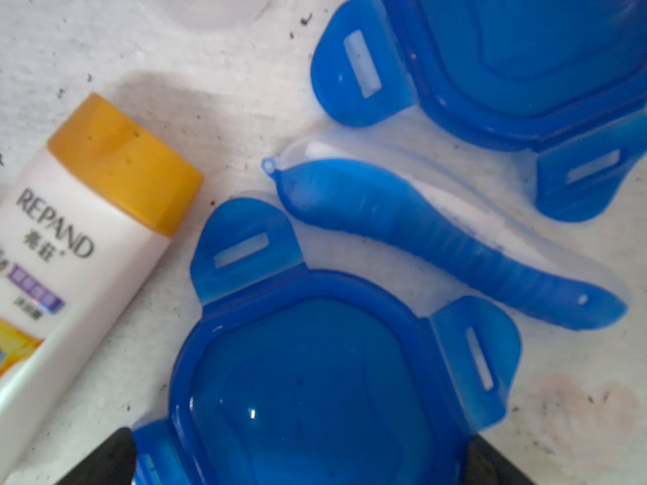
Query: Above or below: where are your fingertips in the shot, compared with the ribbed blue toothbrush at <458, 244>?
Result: below
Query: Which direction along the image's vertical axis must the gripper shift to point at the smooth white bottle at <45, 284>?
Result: up
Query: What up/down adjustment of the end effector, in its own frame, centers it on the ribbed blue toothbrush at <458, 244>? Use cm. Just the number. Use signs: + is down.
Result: -5.1
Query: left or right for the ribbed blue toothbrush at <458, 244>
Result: right
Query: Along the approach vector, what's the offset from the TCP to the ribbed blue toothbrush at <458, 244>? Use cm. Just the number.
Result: 2.0
